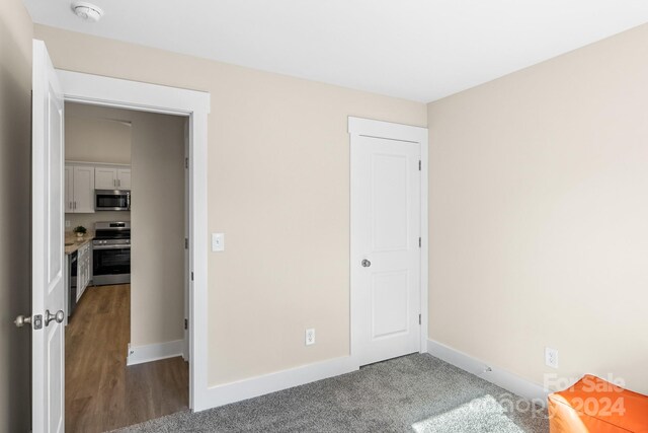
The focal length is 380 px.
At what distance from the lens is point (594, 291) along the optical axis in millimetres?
2318

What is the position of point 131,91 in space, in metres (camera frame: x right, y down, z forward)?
(-1.19, -0.77, 2.32)

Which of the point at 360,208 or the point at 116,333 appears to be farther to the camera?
the point at 116,333

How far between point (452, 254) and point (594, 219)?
119 centimetres

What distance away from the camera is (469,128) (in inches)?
124

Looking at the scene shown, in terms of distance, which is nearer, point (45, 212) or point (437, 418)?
point (45, 212)

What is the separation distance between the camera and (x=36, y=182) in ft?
4.75

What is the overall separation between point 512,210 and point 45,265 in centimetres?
286

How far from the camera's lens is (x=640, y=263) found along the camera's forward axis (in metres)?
2.11

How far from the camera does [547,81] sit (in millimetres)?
2562

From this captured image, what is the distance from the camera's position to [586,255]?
236cm

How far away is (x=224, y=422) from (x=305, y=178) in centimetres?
177

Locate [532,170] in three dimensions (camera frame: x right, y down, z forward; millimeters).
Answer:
(1476, -323, 2662)

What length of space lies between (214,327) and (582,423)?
7.21 ft

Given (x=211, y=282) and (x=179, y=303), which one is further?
(x=179, y=303)

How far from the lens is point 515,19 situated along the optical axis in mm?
2014

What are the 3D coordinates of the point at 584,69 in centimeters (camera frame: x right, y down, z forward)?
(163, -92, 235)

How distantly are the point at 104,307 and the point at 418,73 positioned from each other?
500cm

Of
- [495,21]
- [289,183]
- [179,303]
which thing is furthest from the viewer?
[179,303]

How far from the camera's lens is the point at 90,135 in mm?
6727

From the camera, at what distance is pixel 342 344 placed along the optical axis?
3.14m

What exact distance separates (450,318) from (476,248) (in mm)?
705

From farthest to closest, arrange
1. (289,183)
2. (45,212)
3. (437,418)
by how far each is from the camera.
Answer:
(289,183) > (437,418) > (45,212)
